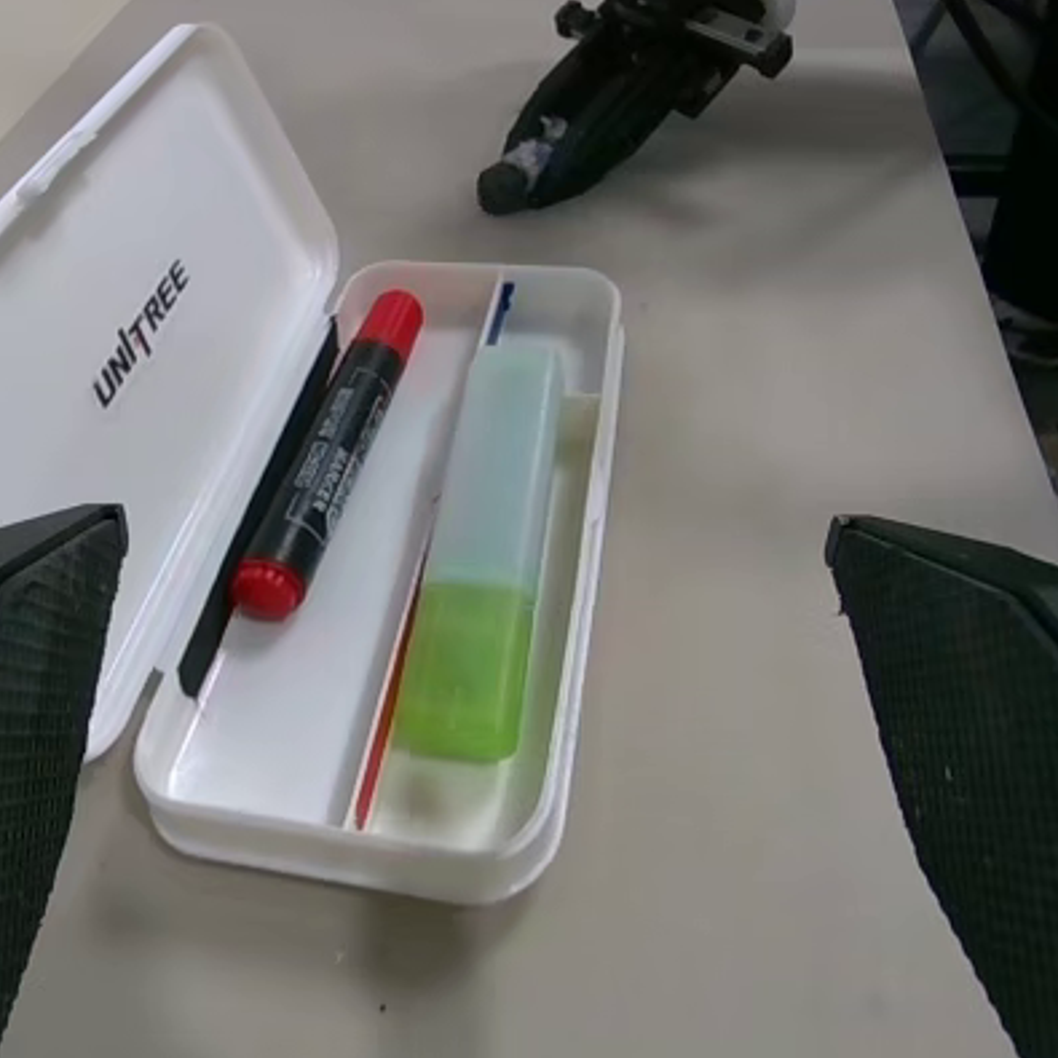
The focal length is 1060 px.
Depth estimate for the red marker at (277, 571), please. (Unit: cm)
24.4 cm
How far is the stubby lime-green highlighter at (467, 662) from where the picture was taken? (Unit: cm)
22.5 cm
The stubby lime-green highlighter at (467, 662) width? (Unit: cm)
2.5 cm
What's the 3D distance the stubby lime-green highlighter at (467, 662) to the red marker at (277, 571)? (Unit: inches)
2.0 in
